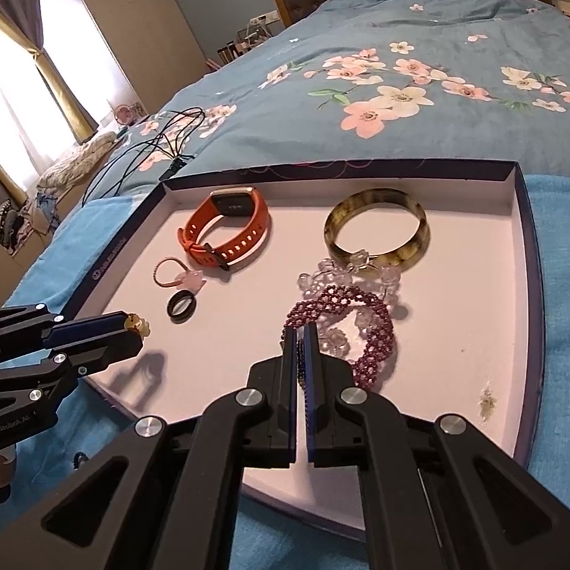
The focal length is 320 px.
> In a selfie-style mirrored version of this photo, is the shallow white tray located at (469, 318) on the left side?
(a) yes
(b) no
a
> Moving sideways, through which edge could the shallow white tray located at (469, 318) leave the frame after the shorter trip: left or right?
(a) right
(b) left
a
